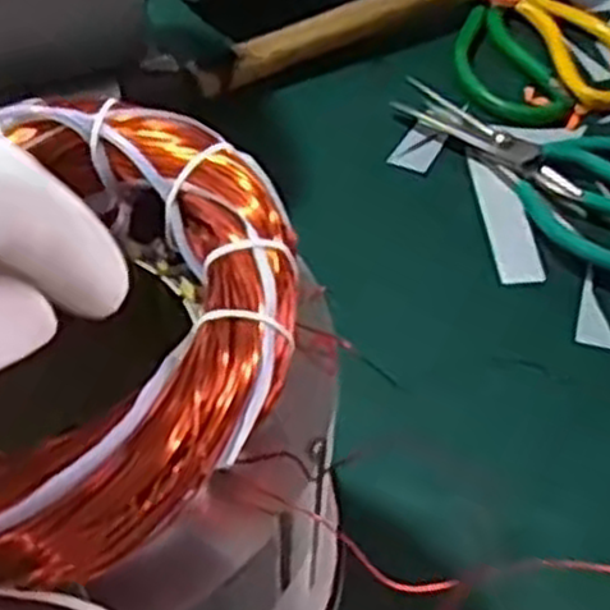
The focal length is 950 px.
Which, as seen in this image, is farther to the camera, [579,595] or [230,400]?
[579,595]

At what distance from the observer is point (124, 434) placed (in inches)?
7.81

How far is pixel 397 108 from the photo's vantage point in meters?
0.560

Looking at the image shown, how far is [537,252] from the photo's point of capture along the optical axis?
48.7 cm

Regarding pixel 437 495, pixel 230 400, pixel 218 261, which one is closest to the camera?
pixel 230 400

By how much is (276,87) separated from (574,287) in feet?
0.699

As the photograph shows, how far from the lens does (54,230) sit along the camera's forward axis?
0.183m

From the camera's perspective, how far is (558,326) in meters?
0.457

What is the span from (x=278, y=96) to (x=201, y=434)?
1.268ft

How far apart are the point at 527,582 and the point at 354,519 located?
0.072 m

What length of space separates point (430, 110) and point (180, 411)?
393 mm

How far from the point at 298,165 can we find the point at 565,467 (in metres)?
0.215

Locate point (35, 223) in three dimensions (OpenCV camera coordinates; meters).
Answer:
(-0.051, -0.015, 0.177)

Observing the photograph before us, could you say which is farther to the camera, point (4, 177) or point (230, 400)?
point (230, 400)

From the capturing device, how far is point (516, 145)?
526 millimetres

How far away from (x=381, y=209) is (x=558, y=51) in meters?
0.168

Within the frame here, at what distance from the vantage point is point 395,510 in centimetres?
39.8

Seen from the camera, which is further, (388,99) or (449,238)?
(388,99)

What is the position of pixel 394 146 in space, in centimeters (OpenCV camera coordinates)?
(5.0, -8.9, 54.1)

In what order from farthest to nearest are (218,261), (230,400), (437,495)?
(437,495) → (218,261) → (230,400)

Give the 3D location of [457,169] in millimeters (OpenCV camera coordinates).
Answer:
(84, -75, 530)

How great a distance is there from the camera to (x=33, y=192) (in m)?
0.176

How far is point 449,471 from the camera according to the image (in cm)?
40.8
